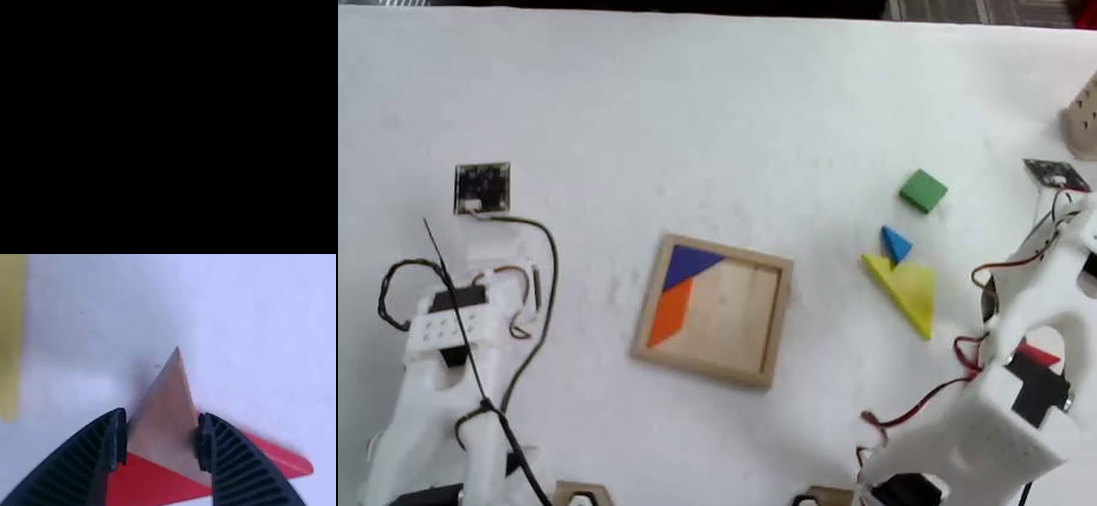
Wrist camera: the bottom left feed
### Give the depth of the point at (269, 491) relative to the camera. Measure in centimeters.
9.3 cm or so.

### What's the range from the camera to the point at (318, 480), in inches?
6.3 in from the camera.

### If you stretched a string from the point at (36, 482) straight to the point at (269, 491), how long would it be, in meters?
Looks like 0.056 m.

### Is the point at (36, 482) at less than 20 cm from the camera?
yes

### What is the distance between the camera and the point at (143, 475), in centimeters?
Estimated at 15.6 cm.

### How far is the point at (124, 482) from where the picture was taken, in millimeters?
Approximately 158 mm.

